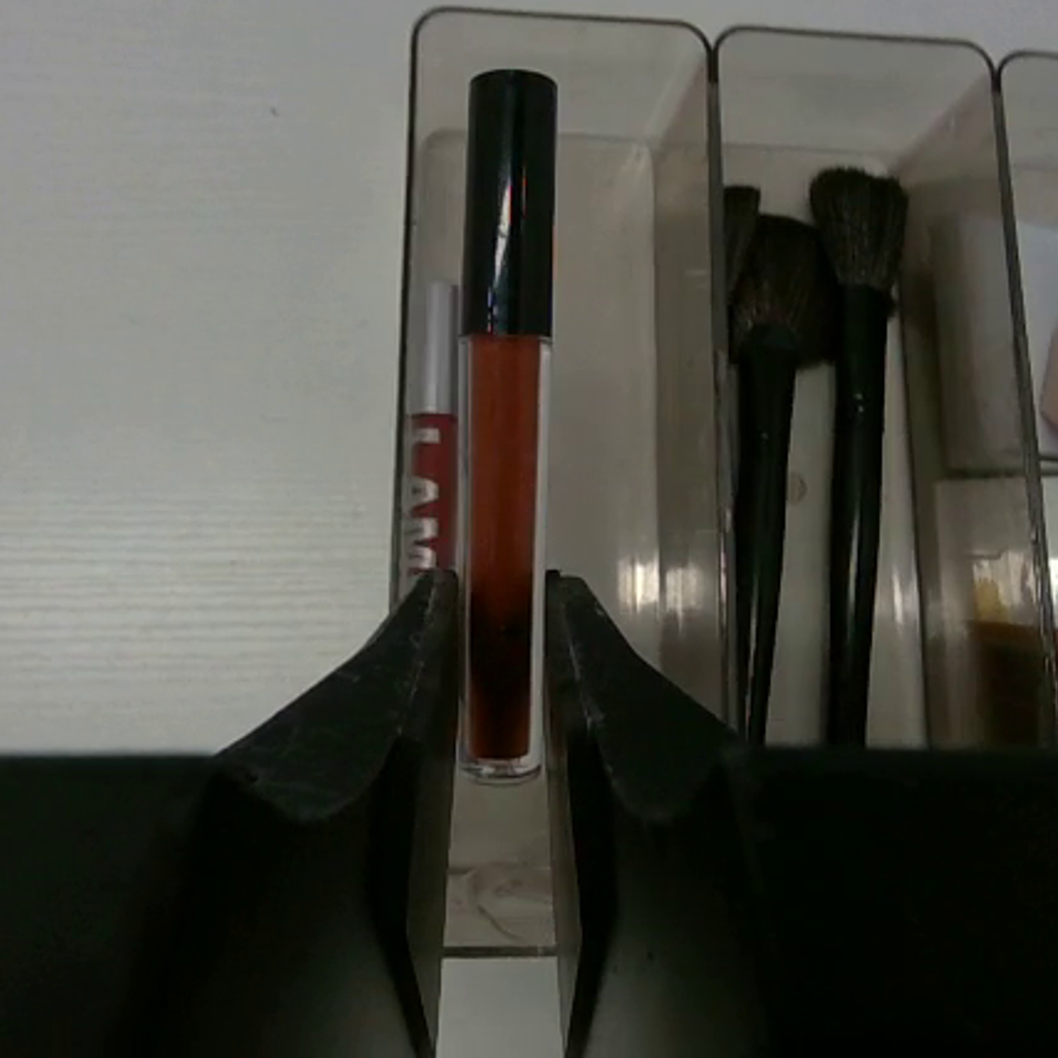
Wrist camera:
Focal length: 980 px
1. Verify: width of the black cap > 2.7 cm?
No
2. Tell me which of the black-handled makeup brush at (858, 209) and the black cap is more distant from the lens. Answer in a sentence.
The black-handled makeup brush is further.
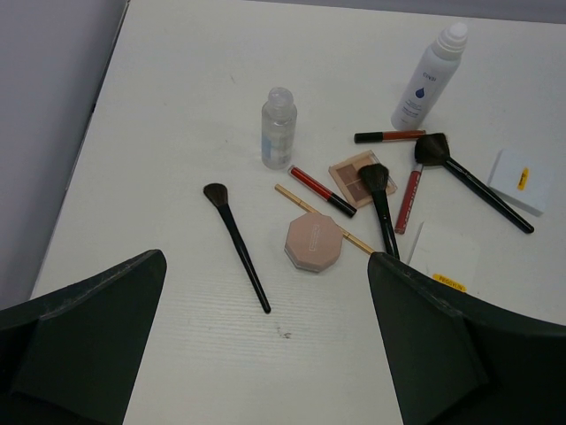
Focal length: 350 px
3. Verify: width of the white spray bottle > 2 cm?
Yes
